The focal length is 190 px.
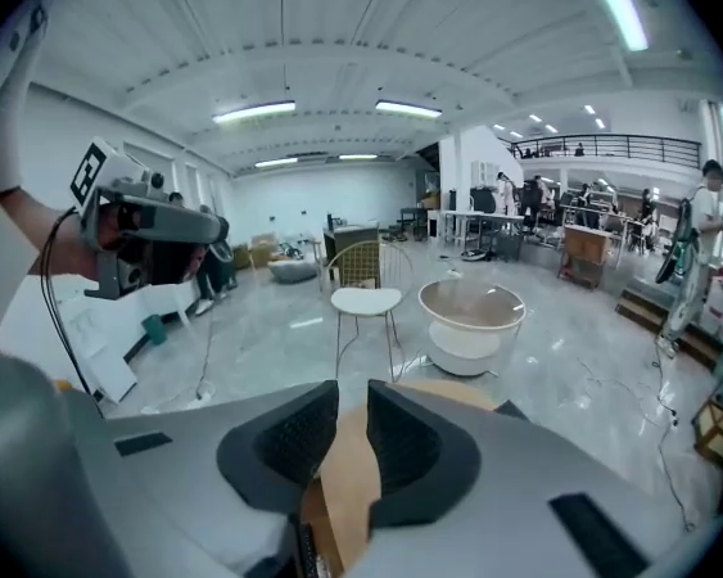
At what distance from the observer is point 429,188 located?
5101 mm

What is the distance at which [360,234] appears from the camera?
1.904 m

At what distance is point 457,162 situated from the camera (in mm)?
3714

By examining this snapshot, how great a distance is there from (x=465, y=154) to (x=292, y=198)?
15.441ft

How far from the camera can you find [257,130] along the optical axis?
8.751 feet

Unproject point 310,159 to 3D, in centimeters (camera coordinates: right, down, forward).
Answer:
(-145.3, -368.5, 477.6)

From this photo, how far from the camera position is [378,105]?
226.7 cm

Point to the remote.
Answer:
(313,556)

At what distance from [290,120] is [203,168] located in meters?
2.383

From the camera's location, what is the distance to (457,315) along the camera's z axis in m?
1.132

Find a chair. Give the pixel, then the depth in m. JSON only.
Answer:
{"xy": [367, 301], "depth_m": 1.112}

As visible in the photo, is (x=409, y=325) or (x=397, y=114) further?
(x=397, y=114)

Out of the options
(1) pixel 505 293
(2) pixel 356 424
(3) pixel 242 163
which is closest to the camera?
(2) pixel 356 424

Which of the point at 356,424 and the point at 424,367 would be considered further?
the point at 424,367

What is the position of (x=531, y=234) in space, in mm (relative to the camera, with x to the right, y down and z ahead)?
(3472, -1089, 3146)

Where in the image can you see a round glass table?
[470,316]

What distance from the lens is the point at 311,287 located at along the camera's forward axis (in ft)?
8.559

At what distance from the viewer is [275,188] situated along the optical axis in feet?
16.079

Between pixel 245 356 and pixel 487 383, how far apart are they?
1.728 meters

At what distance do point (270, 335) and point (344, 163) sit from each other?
5.271 metres
